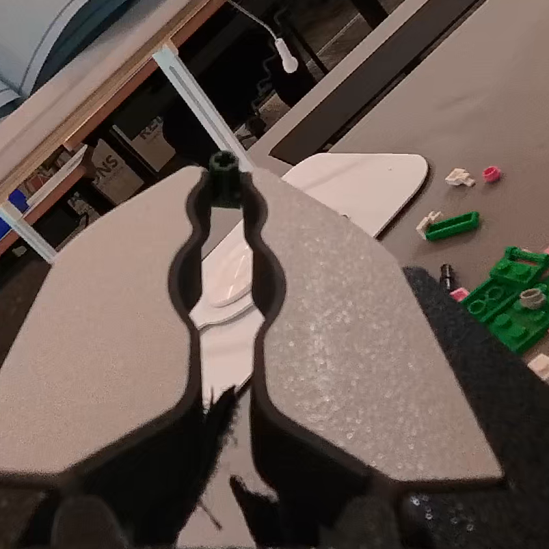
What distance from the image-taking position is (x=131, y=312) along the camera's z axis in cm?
8.5

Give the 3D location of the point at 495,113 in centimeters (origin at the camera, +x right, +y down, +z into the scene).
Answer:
(12.0, -9.1, 30.8)

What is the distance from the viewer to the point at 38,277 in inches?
3.53

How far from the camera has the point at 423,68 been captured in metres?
0.419

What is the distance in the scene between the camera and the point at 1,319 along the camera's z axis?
0.266 ft

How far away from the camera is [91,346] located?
79mm

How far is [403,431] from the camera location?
7.3 cm

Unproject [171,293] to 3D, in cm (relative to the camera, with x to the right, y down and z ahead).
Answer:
(-1.7, 0.3, 9.0)

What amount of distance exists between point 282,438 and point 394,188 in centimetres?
26.1

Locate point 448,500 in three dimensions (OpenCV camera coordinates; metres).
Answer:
(0.019, 0.025, 0.067)

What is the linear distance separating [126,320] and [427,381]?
4.4cm

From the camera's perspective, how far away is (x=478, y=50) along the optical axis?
0.375 metres

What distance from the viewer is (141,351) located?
7.9cm

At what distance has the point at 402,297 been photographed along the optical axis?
0.092 meters
